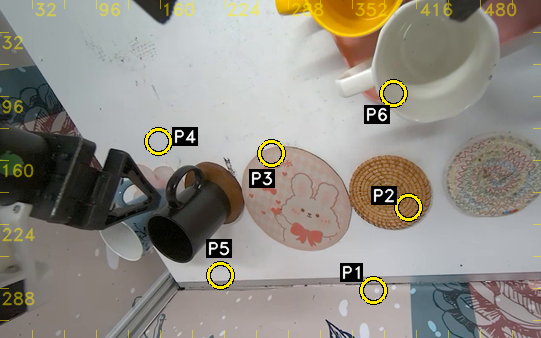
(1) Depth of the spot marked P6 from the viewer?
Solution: 21.5 cm.
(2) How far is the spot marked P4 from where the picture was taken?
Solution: 51.3 cm.
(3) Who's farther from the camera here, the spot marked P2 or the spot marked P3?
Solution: The spot marked P3.
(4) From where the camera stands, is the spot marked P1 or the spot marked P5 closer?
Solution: The spot marked P1.
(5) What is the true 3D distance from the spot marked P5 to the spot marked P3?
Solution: 31.8 cm.
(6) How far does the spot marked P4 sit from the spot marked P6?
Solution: 41.0 cm.
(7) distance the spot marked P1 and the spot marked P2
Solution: 18.6 cm.
